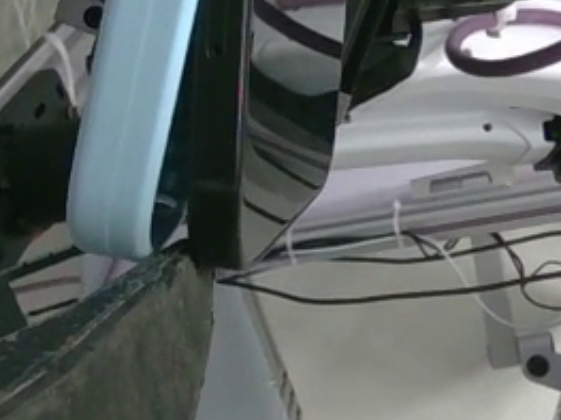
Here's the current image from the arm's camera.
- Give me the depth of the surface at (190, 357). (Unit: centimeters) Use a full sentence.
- The estimated depth of the surface at (190, 357) from the camera is 14 centimeters.
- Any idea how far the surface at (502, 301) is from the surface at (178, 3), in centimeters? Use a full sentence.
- Measured point to point, the surface at (502, 301) and the surface at (178, 3) are 85 centimeters apart.
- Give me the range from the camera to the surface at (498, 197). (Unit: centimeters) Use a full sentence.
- The camera sees the surface at (498, 197) at a depth of 85 centimeters.
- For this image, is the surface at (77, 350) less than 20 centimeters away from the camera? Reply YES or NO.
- YES.
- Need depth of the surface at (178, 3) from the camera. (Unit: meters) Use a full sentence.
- The surface at (178, 3) sits 0.12 meters from the camera.
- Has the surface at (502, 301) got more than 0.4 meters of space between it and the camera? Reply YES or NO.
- YES.
